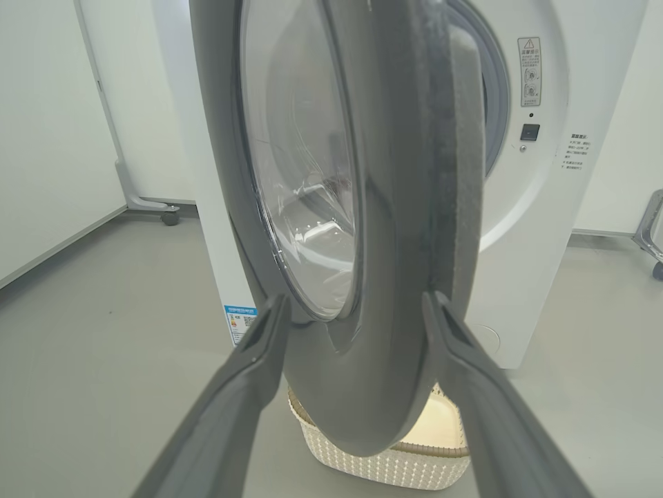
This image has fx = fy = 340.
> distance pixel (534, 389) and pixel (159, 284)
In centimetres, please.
About 92.3 cm apart.
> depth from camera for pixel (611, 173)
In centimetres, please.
Depth: 95.5 cm.
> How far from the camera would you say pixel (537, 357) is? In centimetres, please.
Estimated at 67.3 cm.
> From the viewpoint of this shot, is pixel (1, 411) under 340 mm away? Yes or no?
No
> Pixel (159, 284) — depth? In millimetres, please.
About 924 mm from the camera.
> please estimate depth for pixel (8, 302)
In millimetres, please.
I'd estimate 858 mm.
